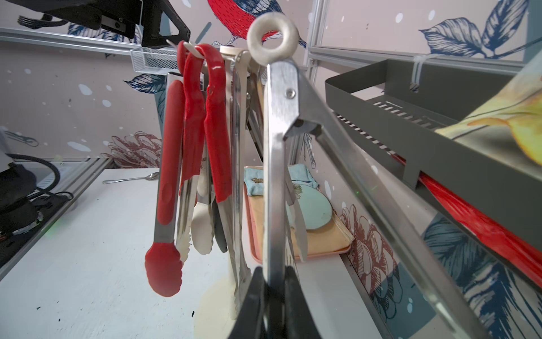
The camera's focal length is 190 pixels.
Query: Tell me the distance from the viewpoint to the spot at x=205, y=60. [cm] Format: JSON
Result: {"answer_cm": 14.7}
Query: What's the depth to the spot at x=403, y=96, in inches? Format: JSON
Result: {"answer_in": 12.2}
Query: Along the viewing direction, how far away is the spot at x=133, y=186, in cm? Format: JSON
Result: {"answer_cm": 61.1}
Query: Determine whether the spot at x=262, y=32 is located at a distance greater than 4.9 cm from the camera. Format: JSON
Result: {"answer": true}
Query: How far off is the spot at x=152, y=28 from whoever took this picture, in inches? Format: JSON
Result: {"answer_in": 9.7}
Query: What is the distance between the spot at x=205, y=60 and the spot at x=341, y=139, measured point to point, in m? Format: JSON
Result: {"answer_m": 0.122}
